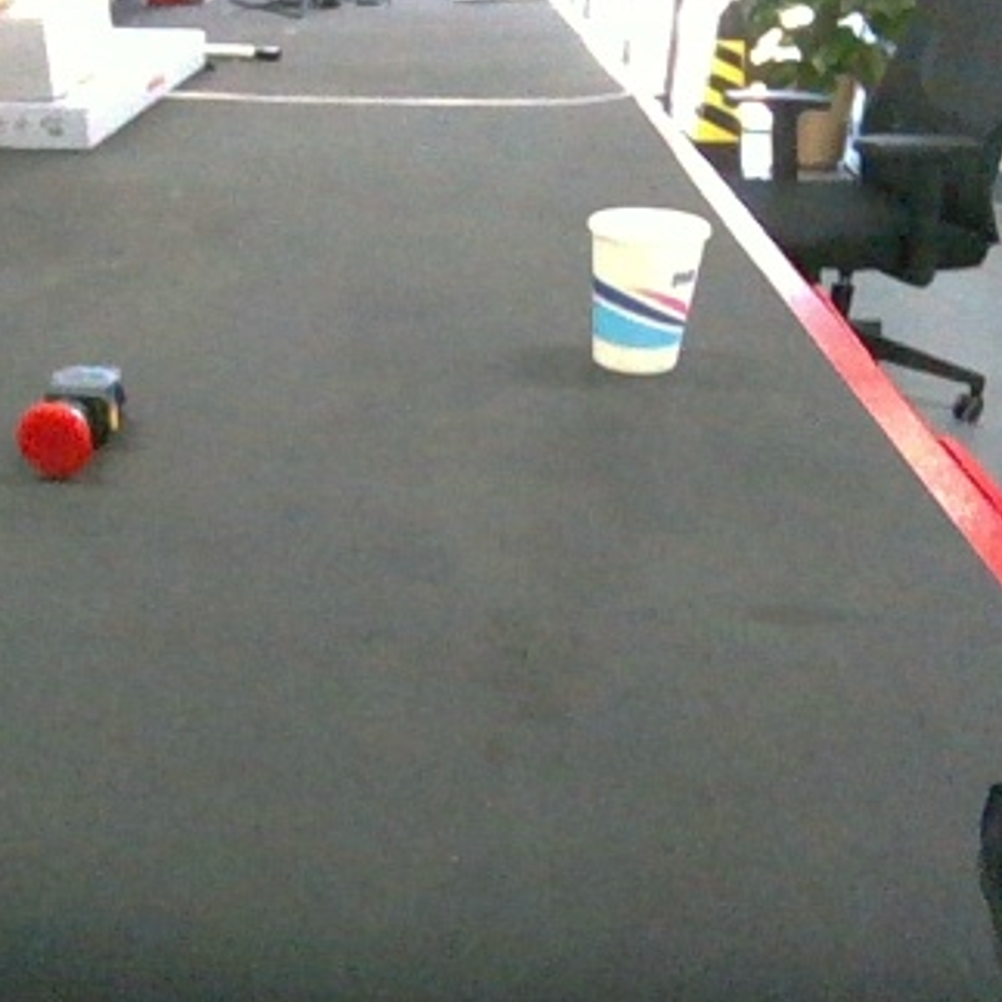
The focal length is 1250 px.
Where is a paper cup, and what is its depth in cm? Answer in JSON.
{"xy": [643, 246], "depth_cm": 75.7}
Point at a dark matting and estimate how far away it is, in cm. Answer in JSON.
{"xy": [473, 727], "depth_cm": 47.8}
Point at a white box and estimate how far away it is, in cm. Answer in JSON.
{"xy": [147, 60], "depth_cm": 153.9}
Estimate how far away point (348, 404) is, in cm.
74.6
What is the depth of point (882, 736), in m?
0.475
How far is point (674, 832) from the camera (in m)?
0.429
